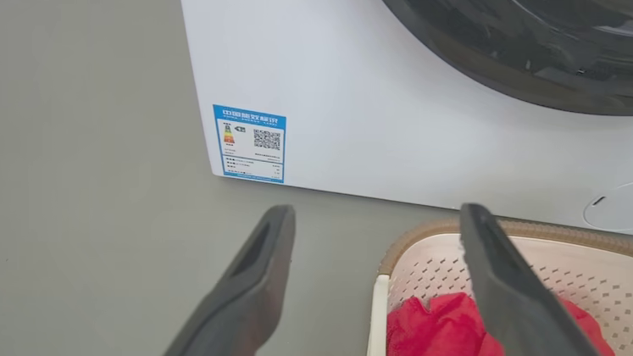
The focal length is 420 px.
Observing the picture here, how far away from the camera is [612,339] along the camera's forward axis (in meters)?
0.373

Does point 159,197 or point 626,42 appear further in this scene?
point 159,197

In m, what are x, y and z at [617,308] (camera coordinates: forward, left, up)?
(0.361, -0.294, -0.129)

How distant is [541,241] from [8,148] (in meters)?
0.640

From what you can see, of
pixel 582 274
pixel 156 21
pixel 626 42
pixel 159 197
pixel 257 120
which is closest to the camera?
pixel 626 42

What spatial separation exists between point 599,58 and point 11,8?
88.9cm

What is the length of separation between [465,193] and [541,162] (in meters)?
0.095

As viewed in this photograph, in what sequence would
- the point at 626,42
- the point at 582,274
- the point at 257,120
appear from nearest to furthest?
the point at 626,42 → the point at 582,274 → the point at 257,120

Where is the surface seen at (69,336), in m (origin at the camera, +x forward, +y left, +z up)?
(0.439, 0.239, -0.156)

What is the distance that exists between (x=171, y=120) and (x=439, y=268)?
437mm

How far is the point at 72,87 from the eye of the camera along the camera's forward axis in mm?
659

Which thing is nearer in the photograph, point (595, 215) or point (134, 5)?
point (595, 215)

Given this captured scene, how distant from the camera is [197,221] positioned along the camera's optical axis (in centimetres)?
53.1

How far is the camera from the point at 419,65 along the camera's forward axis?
354mm

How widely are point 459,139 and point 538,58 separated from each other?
13.1cm

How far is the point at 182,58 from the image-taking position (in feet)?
2.360

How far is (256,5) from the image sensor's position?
13.70 inches

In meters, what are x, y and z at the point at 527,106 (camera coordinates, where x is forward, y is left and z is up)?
(0.363, -0.196, 0.067)

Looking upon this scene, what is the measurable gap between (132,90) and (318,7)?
42.7cm

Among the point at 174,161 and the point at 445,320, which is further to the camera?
the point at 174,161

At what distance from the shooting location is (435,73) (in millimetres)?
356

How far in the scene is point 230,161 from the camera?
520 millimetres

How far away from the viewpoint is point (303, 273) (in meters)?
0.492
